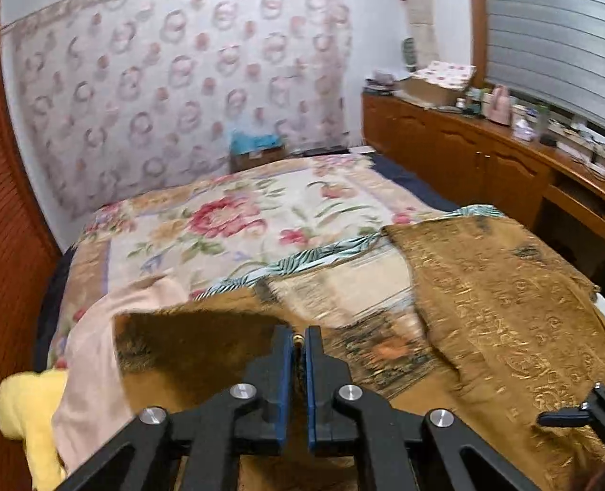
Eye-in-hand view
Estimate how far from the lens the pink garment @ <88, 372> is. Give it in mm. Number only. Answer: 201
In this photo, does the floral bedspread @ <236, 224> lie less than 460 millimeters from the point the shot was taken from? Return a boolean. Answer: false
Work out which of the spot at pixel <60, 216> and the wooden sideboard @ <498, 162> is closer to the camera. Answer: wooden sideboard @ <498, 162>
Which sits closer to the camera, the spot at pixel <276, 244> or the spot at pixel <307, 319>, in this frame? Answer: spot at pixel <307, 319>
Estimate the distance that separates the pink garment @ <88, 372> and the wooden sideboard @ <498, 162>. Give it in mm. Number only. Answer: 1632
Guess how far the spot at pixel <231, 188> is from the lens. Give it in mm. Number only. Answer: 1215
